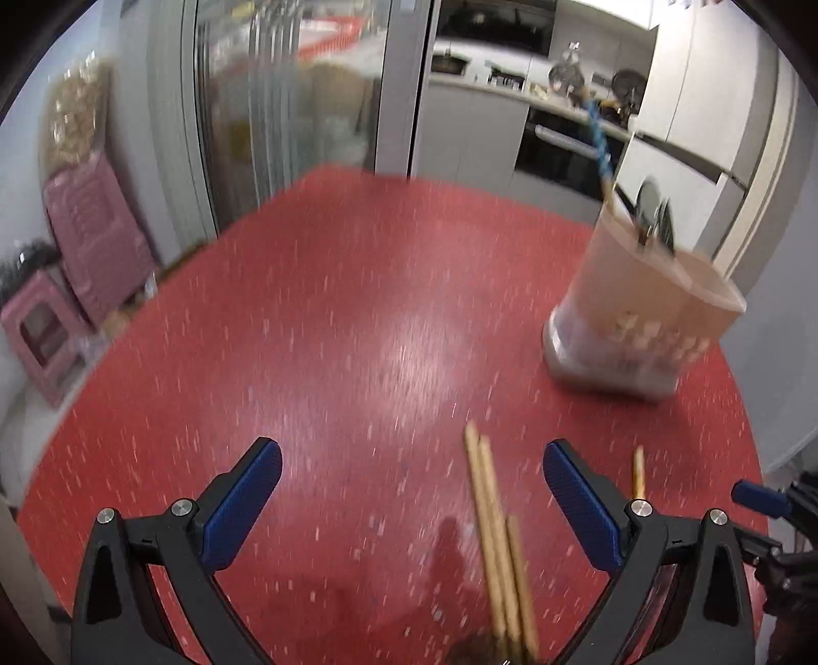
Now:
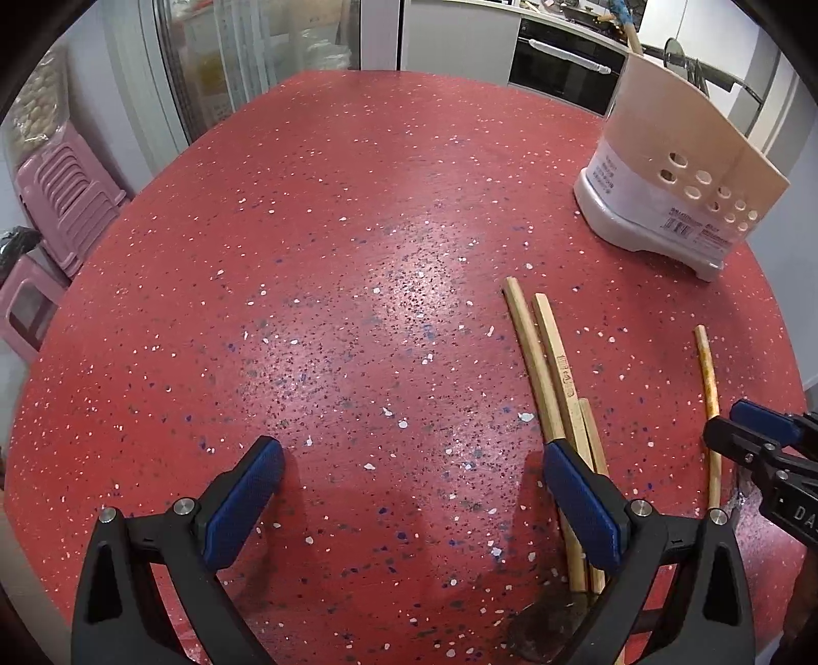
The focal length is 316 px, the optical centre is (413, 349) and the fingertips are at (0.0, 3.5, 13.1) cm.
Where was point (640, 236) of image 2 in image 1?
[590, 381]
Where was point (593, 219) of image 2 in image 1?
[552, 365]
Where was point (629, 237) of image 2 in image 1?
[579, 382]
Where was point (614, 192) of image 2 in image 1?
[571, 346]
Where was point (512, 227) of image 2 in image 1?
[480, 375]
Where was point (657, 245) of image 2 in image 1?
[606, 385]
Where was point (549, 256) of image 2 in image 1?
[507, 400]
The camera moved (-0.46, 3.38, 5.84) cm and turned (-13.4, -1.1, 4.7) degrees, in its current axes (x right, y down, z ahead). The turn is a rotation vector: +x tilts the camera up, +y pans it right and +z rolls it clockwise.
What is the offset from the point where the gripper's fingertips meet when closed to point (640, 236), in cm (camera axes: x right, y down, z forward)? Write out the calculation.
Match in image 1: (590, 381)
Lens distortion: too large to triangulate
Depth ≈ 16.5 cm
Right of the camera ≈ 15.6 cm
Down from the camera ≈ -7.7 cm
From the fingertips = (right, down, depth) - fingertips = (15.6, -7.7, 16.5) - (0.0, 3.5, 13.1) = (15.6, -11.2, 3.4) cm
Between the fingers? no
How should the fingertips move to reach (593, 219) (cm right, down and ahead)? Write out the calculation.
Match in image 1: (552, 365)
Lens distortion: too large to triangulate
Depth ≈ 17.9 cm
Right of the camera ≈ 12.5 cm
Down from the camera ≈ -9.0 cm
From the fingertips = (right, down, depth) - fingertips = (12.5, -9.0, 17.9) - (0.0, 3.5, 13.1) = (12.5, -12.5, 4.8) cm
Between the fingers? no
